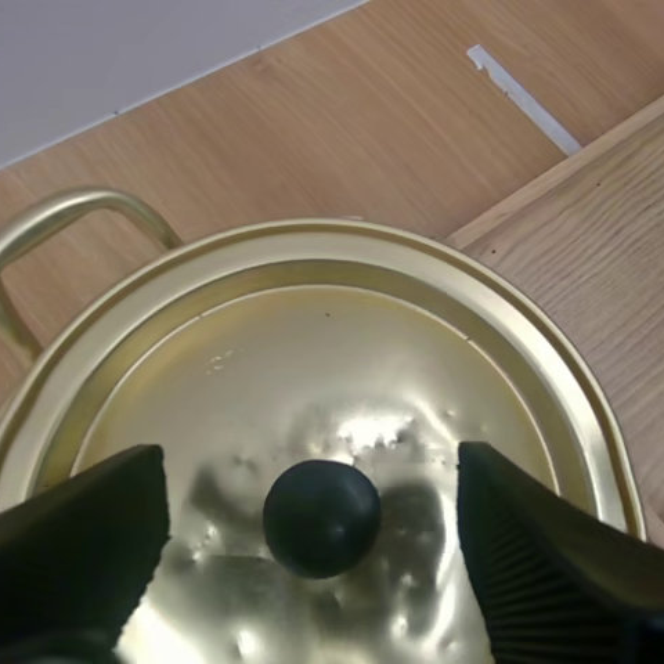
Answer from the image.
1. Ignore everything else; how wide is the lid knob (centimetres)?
2.6 cm
